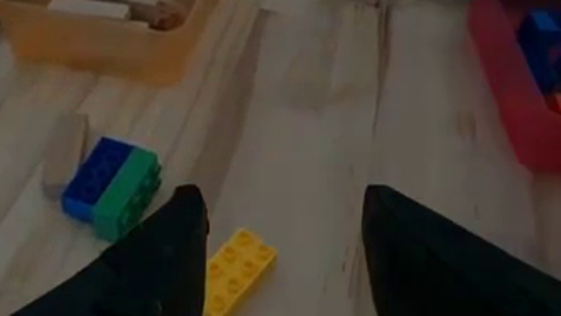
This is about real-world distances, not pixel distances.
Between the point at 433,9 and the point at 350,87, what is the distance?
0.193 metres

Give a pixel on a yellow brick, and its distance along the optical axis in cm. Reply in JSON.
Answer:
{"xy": [240, 276], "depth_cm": 36.0}

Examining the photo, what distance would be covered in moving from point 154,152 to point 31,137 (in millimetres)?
119

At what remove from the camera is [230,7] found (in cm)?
60.0

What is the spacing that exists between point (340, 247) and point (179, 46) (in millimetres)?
227

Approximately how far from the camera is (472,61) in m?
0.587

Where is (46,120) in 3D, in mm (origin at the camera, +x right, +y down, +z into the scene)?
(-201, -32, 454)

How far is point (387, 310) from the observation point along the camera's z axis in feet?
0.316

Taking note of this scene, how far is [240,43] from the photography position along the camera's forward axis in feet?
1.834

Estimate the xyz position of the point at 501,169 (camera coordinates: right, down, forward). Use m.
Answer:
(0.188, 0.009, 0.486)

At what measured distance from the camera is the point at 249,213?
418 mm

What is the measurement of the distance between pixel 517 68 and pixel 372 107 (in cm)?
13.1

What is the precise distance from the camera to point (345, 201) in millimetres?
438

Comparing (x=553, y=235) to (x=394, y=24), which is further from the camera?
(x=394, y=24)

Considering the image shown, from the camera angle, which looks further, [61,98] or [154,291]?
[61,98]

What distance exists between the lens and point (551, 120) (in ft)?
1.475

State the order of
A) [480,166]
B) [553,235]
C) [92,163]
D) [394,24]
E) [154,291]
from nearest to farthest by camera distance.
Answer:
1. [154,291]
2. [92,163]
3. [553,235]
4. [480,166]
5. [394,24]

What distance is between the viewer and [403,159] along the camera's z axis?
478 millimetres
